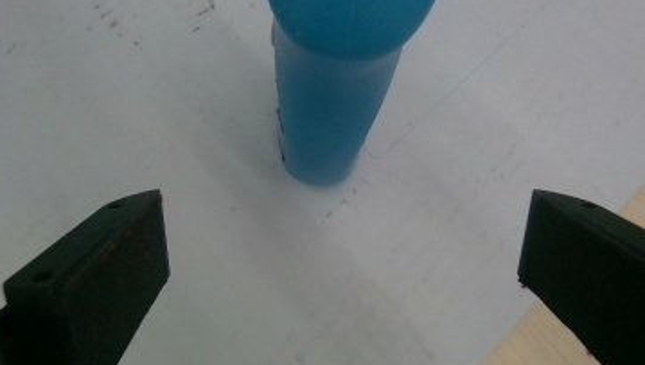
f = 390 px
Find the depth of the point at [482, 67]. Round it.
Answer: 11 inches.
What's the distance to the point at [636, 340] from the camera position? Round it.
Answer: 3 inches.
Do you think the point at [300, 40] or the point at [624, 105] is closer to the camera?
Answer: The point at [300, 40].
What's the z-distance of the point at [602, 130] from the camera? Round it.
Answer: 10 inches.
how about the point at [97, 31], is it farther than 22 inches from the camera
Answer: No.
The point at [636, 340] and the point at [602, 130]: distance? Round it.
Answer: 9 inches.
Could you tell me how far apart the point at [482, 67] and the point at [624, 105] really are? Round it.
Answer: 4 inches.
